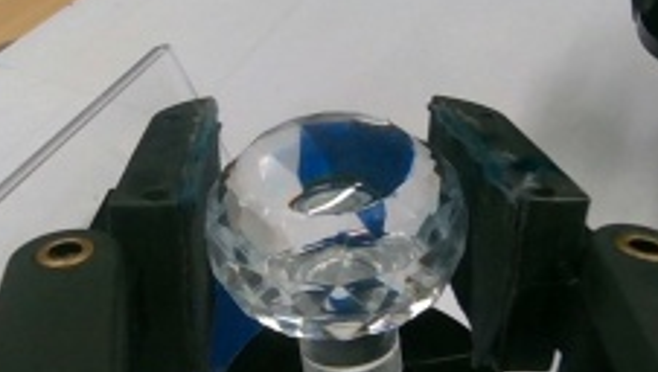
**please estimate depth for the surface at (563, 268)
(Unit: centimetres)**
Around 8.5 centimetres.

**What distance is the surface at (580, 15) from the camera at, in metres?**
Around 0.437 metres.

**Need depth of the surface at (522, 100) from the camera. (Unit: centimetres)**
Around 37.2 centimetres.

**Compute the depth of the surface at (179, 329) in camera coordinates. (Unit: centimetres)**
Around 8.3 centimetres.

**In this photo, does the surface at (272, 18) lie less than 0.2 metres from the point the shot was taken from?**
No.

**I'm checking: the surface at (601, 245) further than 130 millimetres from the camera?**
No.

